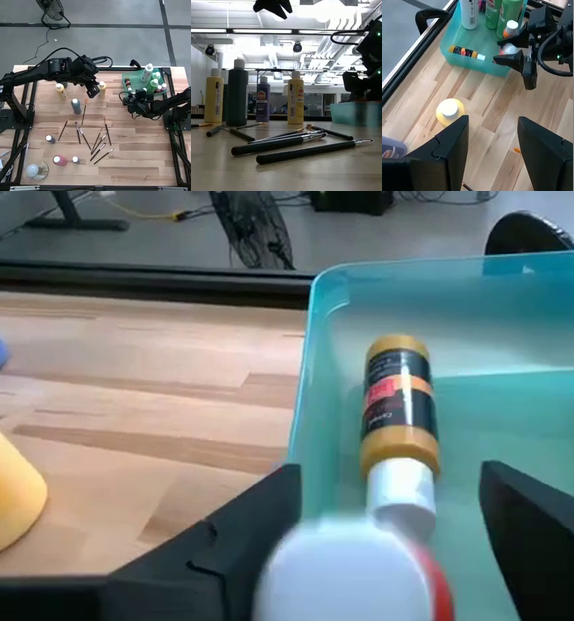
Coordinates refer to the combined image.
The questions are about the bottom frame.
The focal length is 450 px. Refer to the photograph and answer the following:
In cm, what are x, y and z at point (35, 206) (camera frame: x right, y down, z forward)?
(-179.1, -143.8, 348.0)

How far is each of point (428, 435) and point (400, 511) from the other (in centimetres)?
3.6

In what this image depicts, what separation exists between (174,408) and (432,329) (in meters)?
0.152

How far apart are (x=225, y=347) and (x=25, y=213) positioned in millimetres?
3778

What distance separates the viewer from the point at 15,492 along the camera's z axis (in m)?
0.211

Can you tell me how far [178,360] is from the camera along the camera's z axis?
0.301 meters

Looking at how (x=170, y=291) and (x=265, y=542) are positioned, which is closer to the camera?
(x=265, y=542)

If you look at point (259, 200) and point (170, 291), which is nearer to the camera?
point (170, 291)

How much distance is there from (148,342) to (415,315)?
0.188 metres

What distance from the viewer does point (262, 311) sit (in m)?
0.327

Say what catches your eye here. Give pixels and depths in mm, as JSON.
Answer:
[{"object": "white cap", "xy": [347, 592], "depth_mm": 62}, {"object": "yellow-and-red bottle", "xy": [399, 415], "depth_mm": 182}]

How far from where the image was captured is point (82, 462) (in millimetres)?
248

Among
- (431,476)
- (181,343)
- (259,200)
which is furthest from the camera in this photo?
(259,200)

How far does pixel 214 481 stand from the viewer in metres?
0.222

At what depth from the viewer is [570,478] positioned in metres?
0.182

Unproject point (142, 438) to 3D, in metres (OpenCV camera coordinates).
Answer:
(-0.076, 0.017, 0.254)

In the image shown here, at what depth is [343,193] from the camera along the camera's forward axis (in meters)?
2.605

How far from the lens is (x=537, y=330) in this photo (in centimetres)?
23.0
